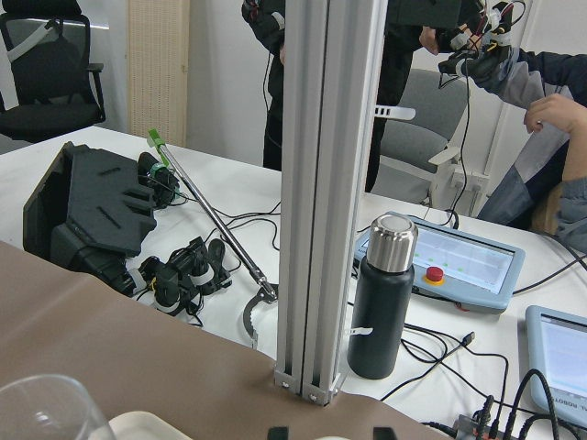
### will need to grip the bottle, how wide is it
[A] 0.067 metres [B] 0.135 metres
A

